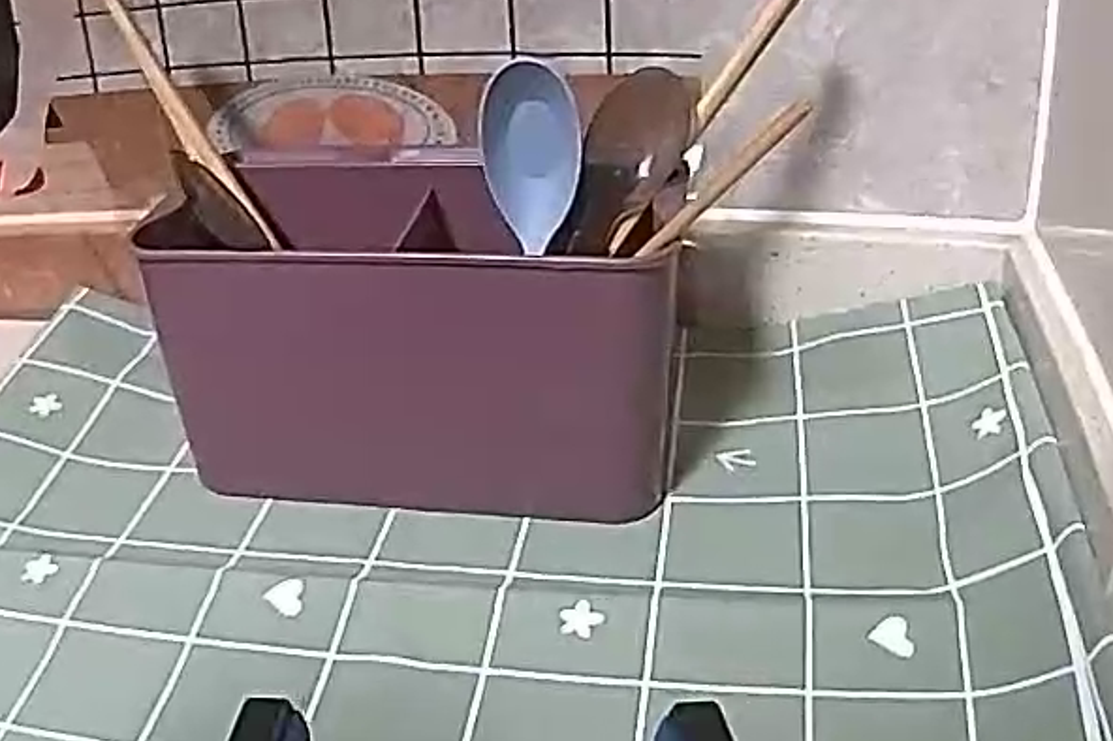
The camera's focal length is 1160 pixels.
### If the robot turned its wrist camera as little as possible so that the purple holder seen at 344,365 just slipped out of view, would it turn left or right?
Right.

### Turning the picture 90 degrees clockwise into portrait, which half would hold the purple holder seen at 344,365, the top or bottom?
Top.

